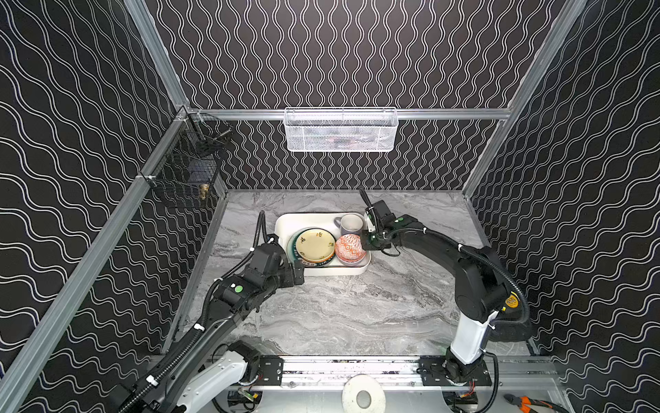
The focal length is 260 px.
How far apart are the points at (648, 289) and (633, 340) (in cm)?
11.9
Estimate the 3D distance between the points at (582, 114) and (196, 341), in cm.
105.1
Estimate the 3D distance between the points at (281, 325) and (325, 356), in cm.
17.4
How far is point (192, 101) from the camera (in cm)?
92.9
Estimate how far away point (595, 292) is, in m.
0.643
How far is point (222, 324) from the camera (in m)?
0.477
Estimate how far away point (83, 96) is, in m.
0.555
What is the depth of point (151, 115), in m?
0.779
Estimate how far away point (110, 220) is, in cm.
61.9
